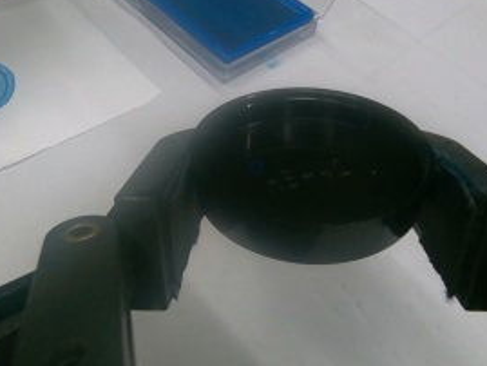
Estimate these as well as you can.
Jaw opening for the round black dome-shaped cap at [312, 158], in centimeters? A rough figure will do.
5

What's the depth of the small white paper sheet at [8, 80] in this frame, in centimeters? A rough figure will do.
20

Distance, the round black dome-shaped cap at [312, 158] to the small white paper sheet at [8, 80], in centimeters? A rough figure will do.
18

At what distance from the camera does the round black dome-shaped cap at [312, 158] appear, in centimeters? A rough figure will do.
11

